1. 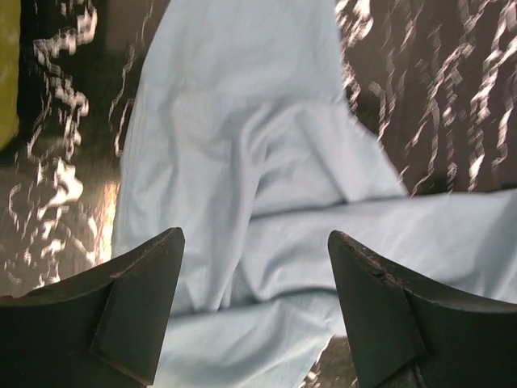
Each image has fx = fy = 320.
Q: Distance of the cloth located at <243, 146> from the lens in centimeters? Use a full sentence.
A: The depth at the cloth located at <243, 146> is 33.1cm.
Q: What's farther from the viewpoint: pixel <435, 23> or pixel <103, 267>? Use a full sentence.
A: Between pixel <435, 23> and pixel <103, 267>, the greater distance from the camera belongs to pixel <435, 23>.
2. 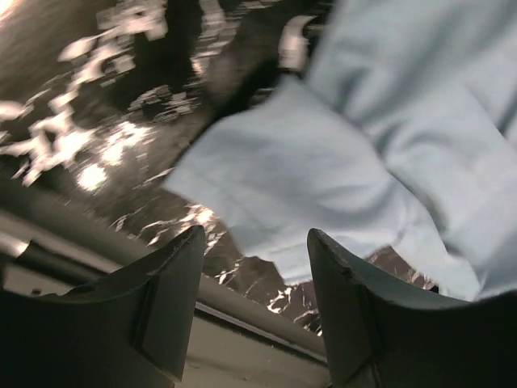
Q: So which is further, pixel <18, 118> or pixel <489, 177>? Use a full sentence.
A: Comparing pixel <18, 118> with pixel <489, 177>, the object at greater depth is pixel <489, 177>.
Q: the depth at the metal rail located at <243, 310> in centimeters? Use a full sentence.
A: The metal rail located at <243, 310> appears at a camera distance of 32.9cm.
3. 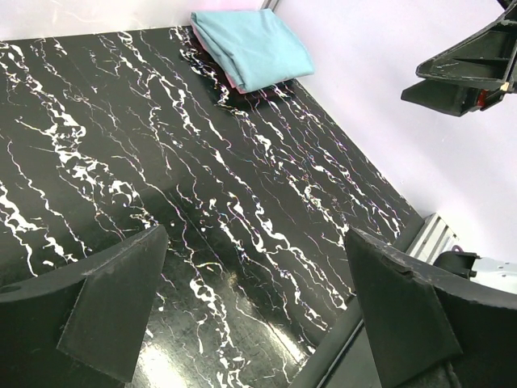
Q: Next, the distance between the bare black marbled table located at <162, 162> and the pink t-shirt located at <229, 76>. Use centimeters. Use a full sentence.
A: The real-world distance between the bare black marbled table located at <162, 162> and the pink t-shirt located at <229, 76> is approximately 27.3cm.
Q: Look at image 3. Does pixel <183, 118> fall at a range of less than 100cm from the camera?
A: yes
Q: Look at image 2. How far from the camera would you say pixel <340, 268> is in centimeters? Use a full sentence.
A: Seen from the camera, pixel <340, 268> lies at a depth of 9.9cm.
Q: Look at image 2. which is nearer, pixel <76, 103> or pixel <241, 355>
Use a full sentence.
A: Looking at pixel <76, 103> and pixel <241, 355>, what sits nearer the lens is pixel <76, 103>.
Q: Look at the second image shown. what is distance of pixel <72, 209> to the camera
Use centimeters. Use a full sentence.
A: Measured from the camera, pixel <72, 209> is 20.8cm away.
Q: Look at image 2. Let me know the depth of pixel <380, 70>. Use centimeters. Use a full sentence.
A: The distance from the camera to pixel <380, 70> comes out to 22.8cm.
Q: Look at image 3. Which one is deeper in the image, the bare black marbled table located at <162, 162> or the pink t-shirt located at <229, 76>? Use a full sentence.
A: Between the bare black marbled table located at <162, 162> and the pink t-shirt located at <229, 76>, the one that lies farther from the camera is the pink t-shirt.
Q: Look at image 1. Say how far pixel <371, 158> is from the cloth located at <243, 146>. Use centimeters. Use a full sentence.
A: Measured point to point, pixel <371, 158> and the cloth located at <243, 146> are 15.4cm apart.
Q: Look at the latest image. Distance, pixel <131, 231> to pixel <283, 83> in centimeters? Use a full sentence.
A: The distance from pixel <131, 231> to pixel <283, 83> is 55.9cm.
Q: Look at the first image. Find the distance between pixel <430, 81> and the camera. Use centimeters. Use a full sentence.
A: Along the camera's viewing axis, pixel <430, 81> is 38.0cm out.
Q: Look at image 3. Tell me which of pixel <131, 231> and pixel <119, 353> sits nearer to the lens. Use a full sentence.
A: Weighing pixel <131, 231> against pixel <119, 353> for camera distance, the nearer is pixel <119, 353>.
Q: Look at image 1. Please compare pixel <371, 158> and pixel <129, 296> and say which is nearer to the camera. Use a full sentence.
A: Of pixel <371, 158> and pixel <129, 296>, the shallower in depth is pixel <129, 296>.
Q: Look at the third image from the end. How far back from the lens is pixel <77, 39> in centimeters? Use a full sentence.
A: The depth at pixel <77, 39> is 28.9cm.
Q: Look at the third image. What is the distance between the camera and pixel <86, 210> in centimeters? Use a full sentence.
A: The distance between the lens and pixel <86, 210> is 43.7cm.
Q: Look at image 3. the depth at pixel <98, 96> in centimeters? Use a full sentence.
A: Pixel <98, 96> is at a depth of 53.9cm.
